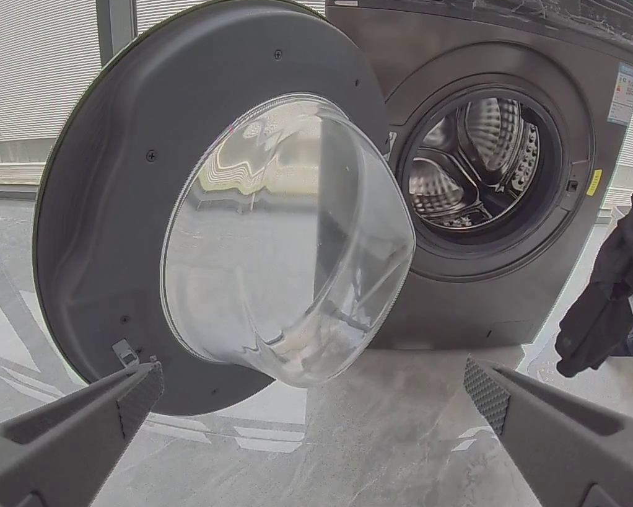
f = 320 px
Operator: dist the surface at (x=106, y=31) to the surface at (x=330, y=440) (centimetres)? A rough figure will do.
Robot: The surface at (x=330, y=440) lies at a distance from the surface at (x=106, y=31) of about 144 centimetres.
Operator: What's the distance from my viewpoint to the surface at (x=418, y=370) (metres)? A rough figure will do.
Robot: The surface at (x=418, y=370) has a depth from the camera of 0.75 metres.
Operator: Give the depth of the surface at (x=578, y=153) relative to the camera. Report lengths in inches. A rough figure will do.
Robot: The surface at (x=578, y=153) lies at roughly 19 inches from the camera.
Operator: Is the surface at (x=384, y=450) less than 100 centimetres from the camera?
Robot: Yes
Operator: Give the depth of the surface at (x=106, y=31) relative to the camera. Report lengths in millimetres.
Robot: From the lens, the surface at (x=106, y=31) is about 864 millimetres away.
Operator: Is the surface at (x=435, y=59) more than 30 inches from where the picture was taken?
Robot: No
